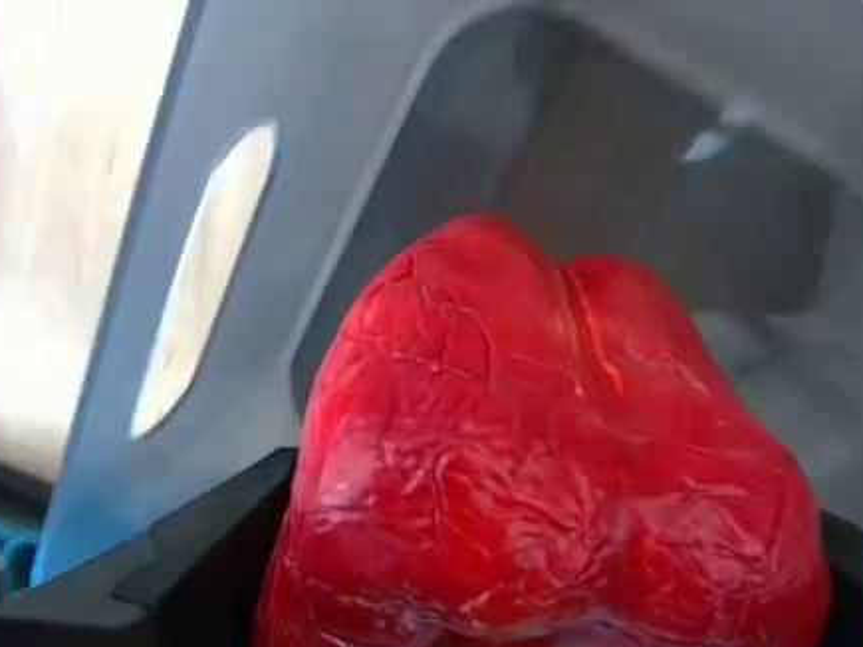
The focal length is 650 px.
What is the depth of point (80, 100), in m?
0.153
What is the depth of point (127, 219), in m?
0.165
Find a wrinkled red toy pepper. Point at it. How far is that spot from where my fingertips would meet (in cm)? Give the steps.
Where the fingertips would meet: at (481, 476), depth ~ 11.0 cm
Wrinkled red toy pepper: at (556, 513), depth ~ 6.1 cm
Ahead = object depth - fingertip depth = 6.1 - 11.0 = -4.9 cm
Right of the fingertips ~ 0.3 cm
Down from the fingertips ~ -0.5 cm
Straight-line distance = sqrt(ahead**2 + right**2 + down**2) = sqrt((-4.9)**2 + 0.3**2 + (-0.5)**2) = 4.9 cm
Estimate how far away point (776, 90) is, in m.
0.126
